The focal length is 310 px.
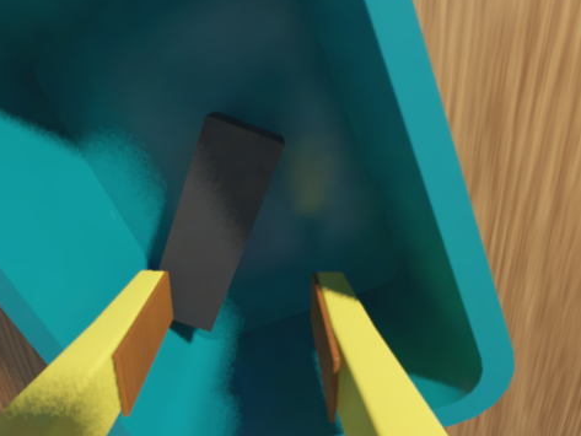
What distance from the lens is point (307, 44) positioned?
9.1cm

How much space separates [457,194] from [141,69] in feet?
0.304

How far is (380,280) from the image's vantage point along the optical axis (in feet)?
0.410

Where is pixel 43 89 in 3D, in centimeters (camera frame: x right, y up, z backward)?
(-8.0, 4.2, -9.0)

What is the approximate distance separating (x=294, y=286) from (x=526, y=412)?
0.121m

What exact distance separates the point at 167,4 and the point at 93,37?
0.083 feet

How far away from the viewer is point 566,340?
14.4 centimetres

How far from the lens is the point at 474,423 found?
0.526 ft

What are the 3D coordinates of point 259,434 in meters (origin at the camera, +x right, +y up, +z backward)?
(-0.009, -0.059, -0.092)

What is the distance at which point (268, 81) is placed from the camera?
0.095m

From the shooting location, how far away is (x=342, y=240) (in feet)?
0.386

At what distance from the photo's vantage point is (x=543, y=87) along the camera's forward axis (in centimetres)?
10.4

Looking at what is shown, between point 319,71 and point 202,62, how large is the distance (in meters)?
0.037

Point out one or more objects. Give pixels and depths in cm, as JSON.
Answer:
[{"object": "block", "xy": [216, 214], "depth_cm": 9.3}, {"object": "bin", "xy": [98, 109], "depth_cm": 9.4}]

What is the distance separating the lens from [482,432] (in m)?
0.163
